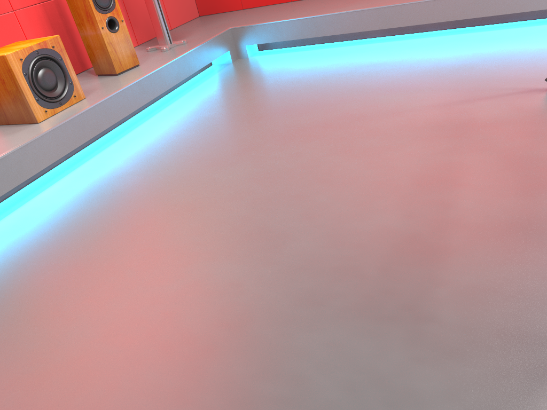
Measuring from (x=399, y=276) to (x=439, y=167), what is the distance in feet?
2.01

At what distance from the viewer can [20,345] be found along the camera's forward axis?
1.37 m

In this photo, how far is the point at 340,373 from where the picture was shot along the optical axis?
1057mm

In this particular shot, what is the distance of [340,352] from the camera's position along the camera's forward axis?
3.63 feet

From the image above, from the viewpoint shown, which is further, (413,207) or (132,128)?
(132,128)

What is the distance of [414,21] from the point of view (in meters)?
3.19

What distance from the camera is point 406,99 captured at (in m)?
2.37

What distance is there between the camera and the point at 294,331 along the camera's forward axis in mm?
1194

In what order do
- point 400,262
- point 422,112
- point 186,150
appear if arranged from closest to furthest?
point 400,262
point 422,112
point 186,150

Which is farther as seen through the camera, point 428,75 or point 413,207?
point 428,75

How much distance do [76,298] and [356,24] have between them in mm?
2716

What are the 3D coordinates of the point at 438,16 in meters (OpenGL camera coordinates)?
(1.09, 1.24, -3.12)

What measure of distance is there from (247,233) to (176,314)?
1.32ft

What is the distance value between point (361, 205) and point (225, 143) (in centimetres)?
98

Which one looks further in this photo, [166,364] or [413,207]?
[413,207]

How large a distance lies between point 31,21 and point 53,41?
2.47 ft

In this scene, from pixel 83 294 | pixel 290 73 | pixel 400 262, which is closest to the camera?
pixel 400 262

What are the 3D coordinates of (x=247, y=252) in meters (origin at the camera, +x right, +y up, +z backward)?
(-0.09, -0.15, -1.53)

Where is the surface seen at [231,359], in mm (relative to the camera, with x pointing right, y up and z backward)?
(-103, -378, -1159)

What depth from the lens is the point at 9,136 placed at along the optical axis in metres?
2.37

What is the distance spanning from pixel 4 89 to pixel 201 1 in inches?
105

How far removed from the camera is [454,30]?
3270 millimetres

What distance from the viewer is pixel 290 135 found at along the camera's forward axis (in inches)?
89.7
